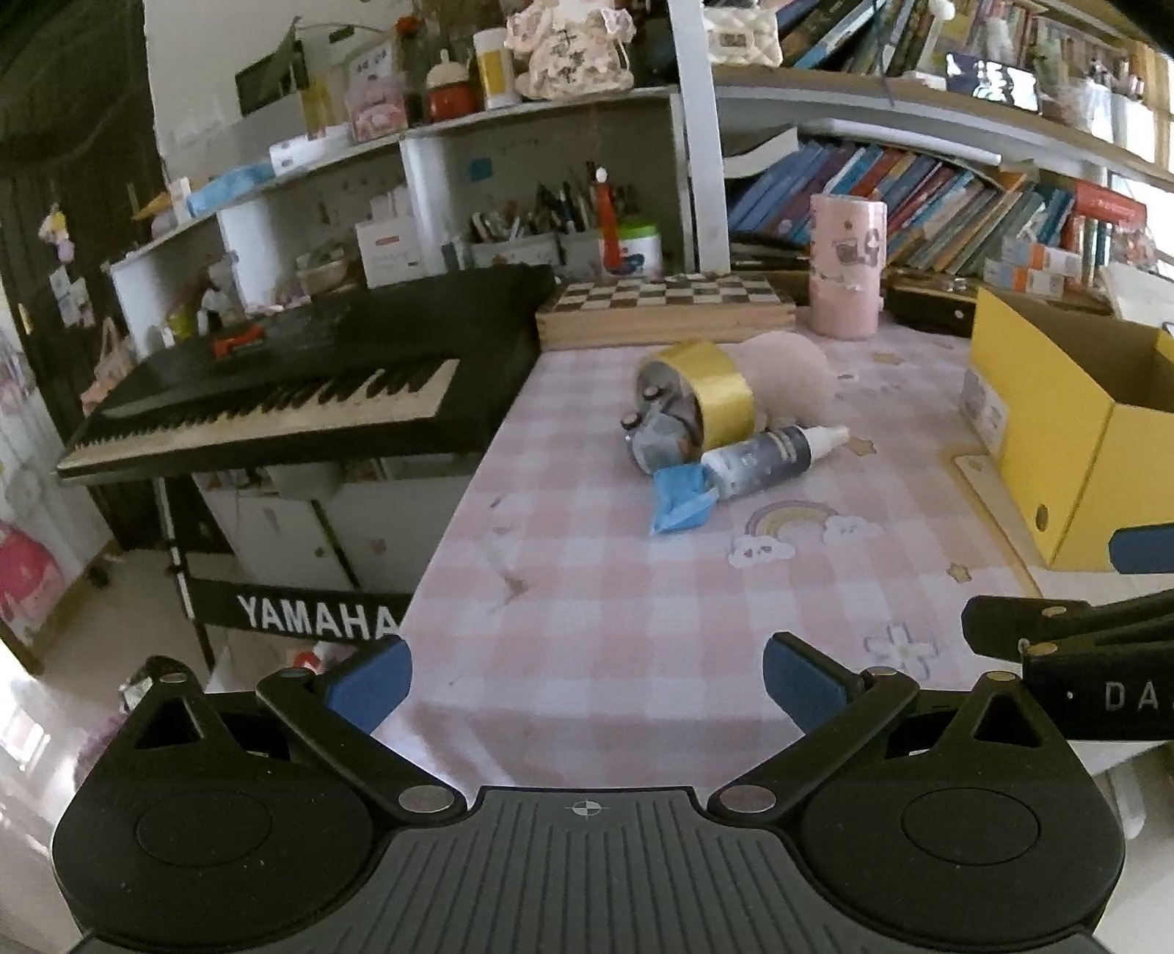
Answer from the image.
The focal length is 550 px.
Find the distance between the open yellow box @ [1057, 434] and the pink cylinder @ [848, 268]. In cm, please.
33.9 centimetres

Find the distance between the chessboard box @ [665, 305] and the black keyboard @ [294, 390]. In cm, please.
45.3 centimetres

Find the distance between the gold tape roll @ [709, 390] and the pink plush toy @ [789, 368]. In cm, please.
8.1 centimetres

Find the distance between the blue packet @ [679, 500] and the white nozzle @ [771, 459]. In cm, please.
6.8 centimetres

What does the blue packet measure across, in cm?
3.8 centimetres

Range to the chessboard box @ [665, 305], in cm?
56.1 centimetres

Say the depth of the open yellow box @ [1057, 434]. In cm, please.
24.4 centimetres

